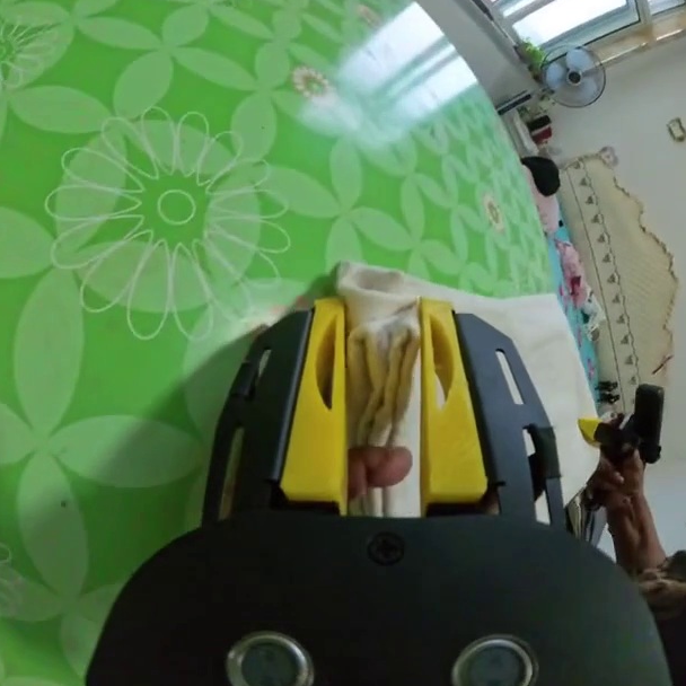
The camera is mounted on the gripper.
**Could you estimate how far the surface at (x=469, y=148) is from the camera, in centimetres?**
~37.3 centimetres

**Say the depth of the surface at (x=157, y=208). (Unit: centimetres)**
~12.6 centimetres

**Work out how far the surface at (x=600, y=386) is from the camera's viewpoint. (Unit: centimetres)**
~191.0 centimetres

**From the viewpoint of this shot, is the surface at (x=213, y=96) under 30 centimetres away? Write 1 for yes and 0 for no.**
1

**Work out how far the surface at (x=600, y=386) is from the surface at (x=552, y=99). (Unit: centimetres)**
~250.9 centimetres

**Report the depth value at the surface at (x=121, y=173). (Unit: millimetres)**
~115 millimetres

